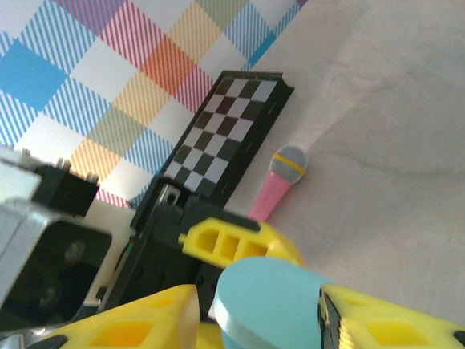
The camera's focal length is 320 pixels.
Prompt: Looking at this image, would you say the pink toy microphone seen at (276, 185) sits to the right of the gripper? (yes/no)
Response: yes

Prompt: depth relative to the camera, the pink toy microphone seen at (276, 185) vs the lid seen at (272, 310): farther or closer?
Response: farther

Prompt: Going by the picture alone, is the pink toy microphone seen at (276, 185) up or down from the lid seen at (272, 310)? One word.
Response: up

